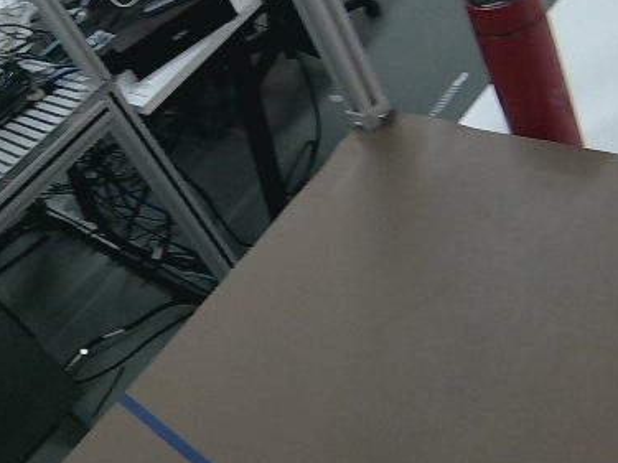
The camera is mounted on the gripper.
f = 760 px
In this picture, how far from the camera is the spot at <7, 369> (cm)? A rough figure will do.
Maybe 132 cm.
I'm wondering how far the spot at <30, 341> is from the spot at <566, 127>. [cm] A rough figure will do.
Looks like 101 cm.
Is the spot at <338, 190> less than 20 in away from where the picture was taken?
no
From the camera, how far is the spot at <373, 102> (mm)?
Estimated at 753 mm.
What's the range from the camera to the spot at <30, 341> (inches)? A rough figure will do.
52 in, roughly.
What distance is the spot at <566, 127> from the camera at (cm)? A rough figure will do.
It's 67 cm away.
